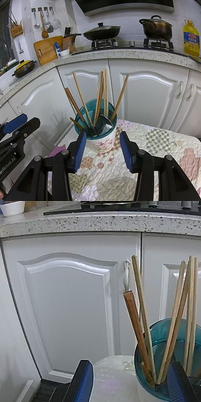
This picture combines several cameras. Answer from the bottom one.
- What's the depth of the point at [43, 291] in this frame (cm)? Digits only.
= 70.5
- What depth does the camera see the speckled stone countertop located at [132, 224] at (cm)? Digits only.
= 49.8
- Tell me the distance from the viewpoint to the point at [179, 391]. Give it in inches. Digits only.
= 3.4
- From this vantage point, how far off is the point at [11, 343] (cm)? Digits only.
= 75.7
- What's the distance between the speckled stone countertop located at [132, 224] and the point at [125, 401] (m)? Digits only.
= 0.389
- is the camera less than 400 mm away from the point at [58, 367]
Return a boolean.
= false
